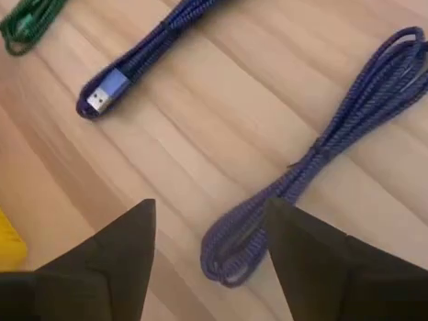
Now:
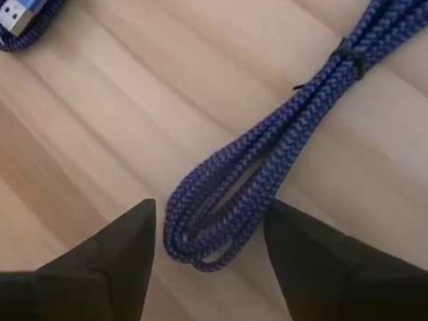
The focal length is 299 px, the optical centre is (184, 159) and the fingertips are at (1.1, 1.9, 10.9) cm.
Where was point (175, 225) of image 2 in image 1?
[209, 255]
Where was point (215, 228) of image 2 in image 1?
[236, 258]
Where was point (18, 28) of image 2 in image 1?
[102, 108]
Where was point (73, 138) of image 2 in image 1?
[132, 183]
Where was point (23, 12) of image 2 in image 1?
[106, 98]
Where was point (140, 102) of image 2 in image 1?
[179, 160]
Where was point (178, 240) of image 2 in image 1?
[211, 266]
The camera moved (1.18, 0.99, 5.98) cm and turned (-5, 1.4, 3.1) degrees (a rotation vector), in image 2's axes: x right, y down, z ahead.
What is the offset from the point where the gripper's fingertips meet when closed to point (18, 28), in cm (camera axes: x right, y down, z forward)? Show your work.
In image 1: (102, 108)
Lens distortion: small
With the camera's turn undone = (102, 108) rotated by (5, -1.4, -3.1) degrees = (89, 85)
Disparity in x = 89 - 18 = 71 px
Pixels from centre = 89 - 184 = -95 px
Depth = (focal length · move right - pixels from centre · move ahead) / disparity = (299 · 1.18 - (-95) · 5.98) / 71 = (352.82 - (-568.1)) / 71 = 920.92 / 71 = 13.0 cm
Right of the camera = (x - centre x) · depth / focal length = (18 - 184) · 13.0 / 299 = -7.2 cm
Down from the camera = (y - centre y) · depth / focal length = (28 - 159) · 13.0 / 299 = -5.7 cm
Offset = (right, down, depth) - fingertips = (-7.2, -5.7, 13.0) - (1.1, 1.9, 10.9) = (-8.3, -7.6, 2.1) cm
Between the fingers? no
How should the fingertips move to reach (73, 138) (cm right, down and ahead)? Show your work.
In image 1: (132, 183)
Lens distortion: small
With the camera's turn undone = (132, 183) rotated by (5, -1.4, -3.1) degrees = (125, 160)
Disparity in x = 125 - 73 = 52 px
Pixels from centre = 125 - 184 = -59 px
Depth = (focal length · move right - pixels from centre · move ahead) / disparity = (299 · 1.18 - (-59) · 5.98) / 52 = (352.82 - (-352.82)) / 52 = 705.64 / 52 = 13.6 cm
Right of the camera = (x - centre x) · depth / focal length = (73 - 184) · 13.6 / 299 = -5.0 cm
Down from the camera = (y - centre y) · depth / focal length = (138 - 159) · 13.6 / 299 = -1.0 cm
Offset = (right, down, depth) - fingertips = (-5.0, -1.0, 13.6) - (1.1, 1.9, 10.9) = (-6.1, -2.9, 2.7) cm
Between the fingers? no
